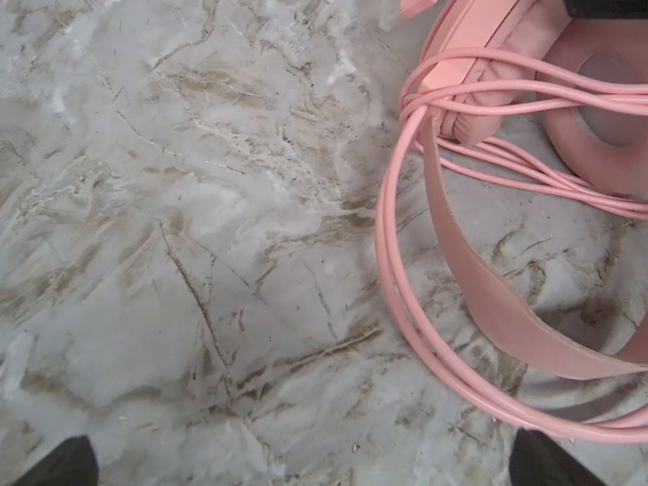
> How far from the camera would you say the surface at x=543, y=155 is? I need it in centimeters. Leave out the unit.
27.6
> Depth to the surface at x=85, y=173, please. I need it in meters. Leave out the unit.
0.254
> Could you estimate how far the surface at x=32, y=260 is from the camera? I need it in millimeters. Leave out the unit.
231
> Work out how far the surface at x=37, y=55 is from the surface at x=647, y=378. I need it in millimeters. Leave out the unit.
425
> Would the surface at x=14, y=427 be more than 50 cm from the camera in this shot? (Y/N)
N
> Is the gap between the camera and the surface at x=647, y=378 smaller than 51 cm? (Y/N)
Y
